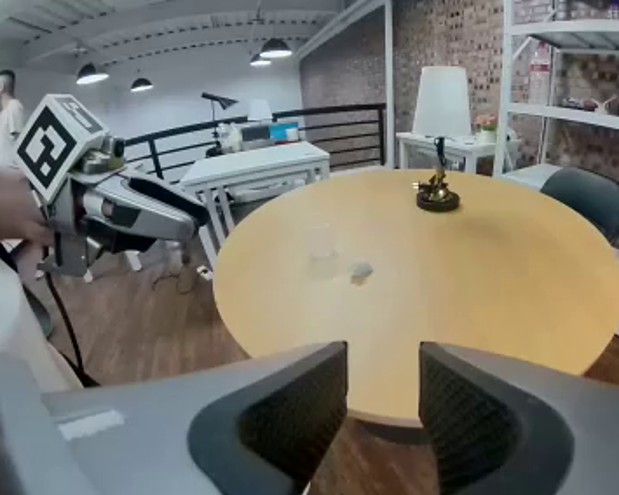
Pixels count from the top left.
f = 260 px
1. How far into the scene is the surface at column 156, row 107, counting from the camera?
532.0cm.
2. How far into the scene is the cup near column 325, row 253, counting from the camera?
56.5cm.
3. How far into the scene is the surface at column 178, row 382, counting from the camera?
8.3cm.
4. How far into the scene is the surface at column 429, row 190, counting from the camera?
67.5cm.
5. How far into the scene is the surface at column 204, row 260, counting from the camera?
218.2cm.
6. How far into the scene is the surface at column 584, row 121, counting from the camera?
65.4cm.
